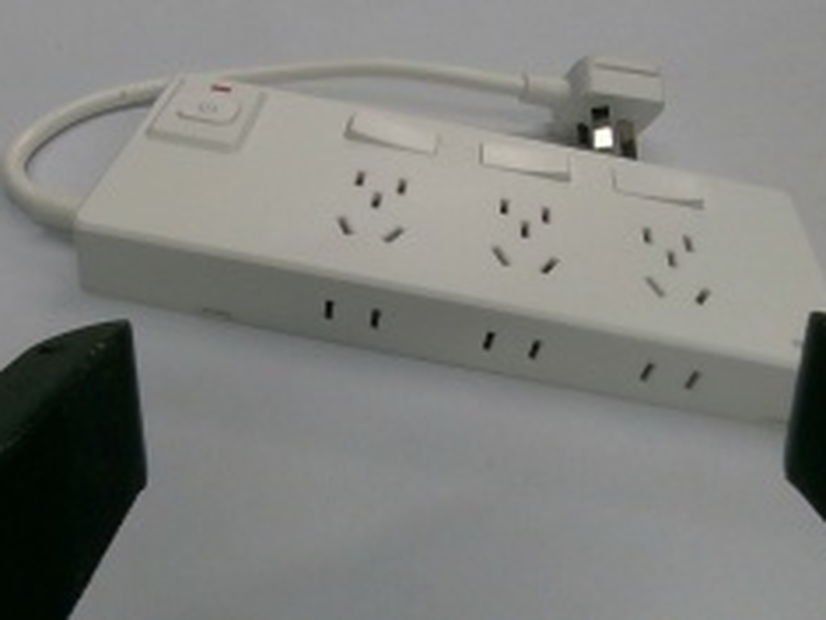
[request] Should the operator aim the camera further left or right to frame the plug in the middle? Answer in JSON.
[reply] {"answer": "right"}
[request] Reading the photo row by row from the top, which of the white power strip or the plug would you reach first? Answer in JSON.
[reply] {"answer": "the plug"}
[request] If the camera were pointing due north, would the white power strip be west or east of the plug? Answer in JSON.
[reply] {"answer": "west"}
